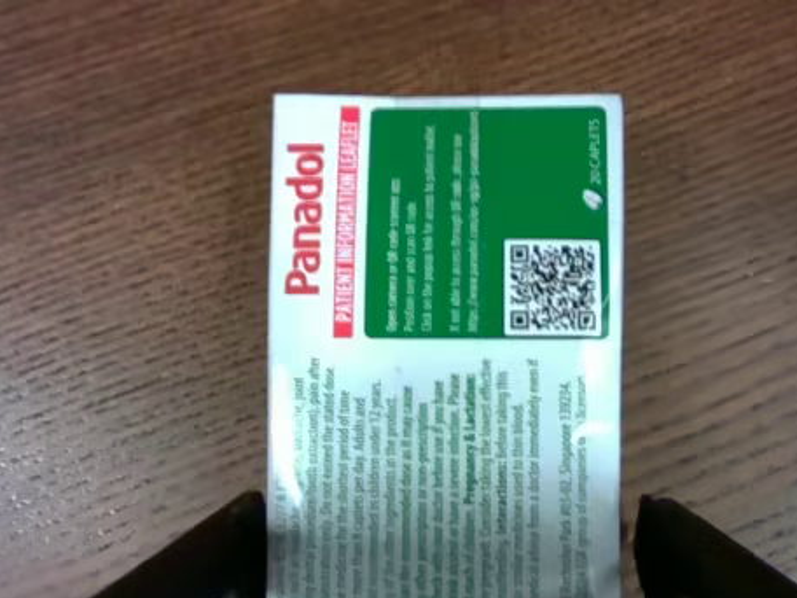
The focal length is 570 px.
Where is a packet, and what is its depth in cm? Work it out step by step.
Pixel: (448, 210)
Endpoints: (270, 360), (620, 363)
Apparent size = sqrt((620 - 270)^2 + (363 - 360)^2) = 350 px
Real size ≈ 4.7 cm
Depth = focal length * real size / apparent size = 570 * 4.7 / 350 = 7.7 cm
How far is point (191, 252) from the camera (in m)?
0.106
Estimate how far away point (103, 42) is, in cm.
10.8
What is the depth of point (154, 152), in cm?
10.7
